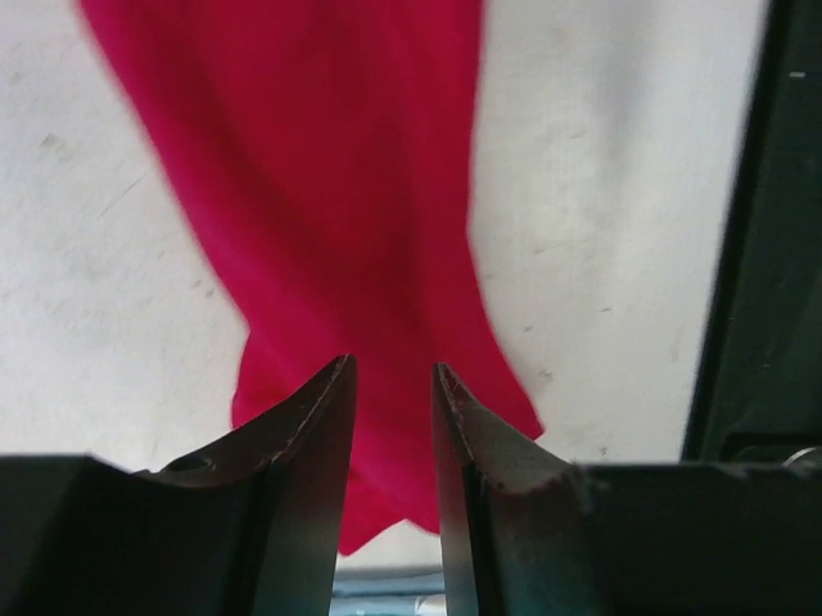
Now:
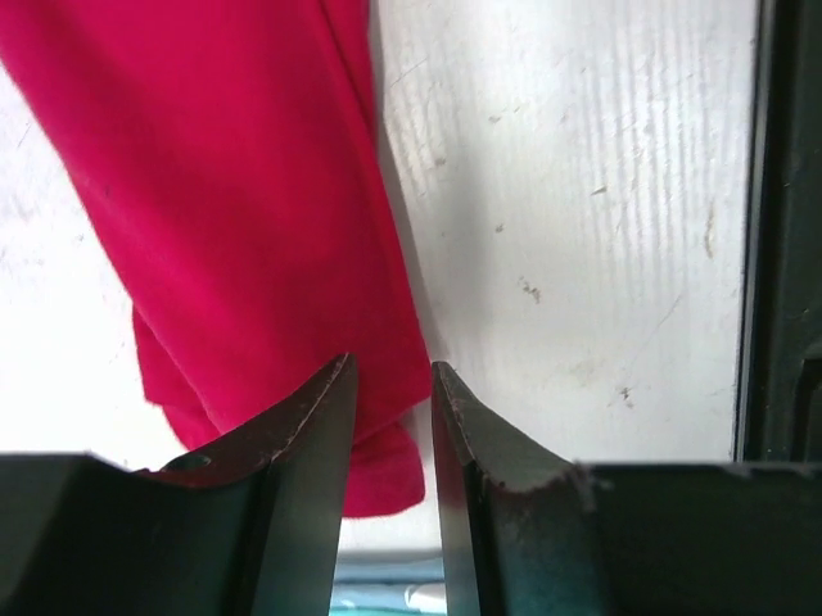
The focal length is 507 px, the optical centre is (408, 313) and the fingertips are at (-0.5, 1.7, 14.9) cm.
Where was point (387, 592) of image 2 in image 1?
[399, 602]
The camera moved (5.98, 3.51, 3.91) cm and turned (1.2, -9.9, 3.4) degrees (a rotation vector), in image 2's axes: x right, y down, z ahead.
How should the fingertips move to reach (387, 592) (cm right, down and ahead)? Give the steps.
Same point in image 1: (399, 602)
Lens distortion: small
With the camera's turn undone = (399, 602) rotated by (-1.2, 9.9, -3.4) degrees = (506, 618)
Shift in x = 506 - 387 = 119 px
Pixels from centre = 506 - 408 = 98 px
Depth = (focal length * move right - pixels from centre * move ahead) / shift = (507 * 5.98 - 98 * 3.91) / 119 = (3031.86 - 383.18) / 119 = 2648.68 / 119 = 22.3 cm
Right of the camera = (x - centre x) * depth / focal length = (387 - 408) * 22.3 / 507 = -0.9 cm
Down from the camera = (y - centre y) * depth / focal length = (592 - 313) * 22.3 / 507 = 12.3 cm
Offset = (right, down, depth) - fingertips = (-0.9, 12.3, 22.3) - (-0.5, 1.7, 14.9) = (-0.4, 10.6, 7.4) cm
Between the fingers? no
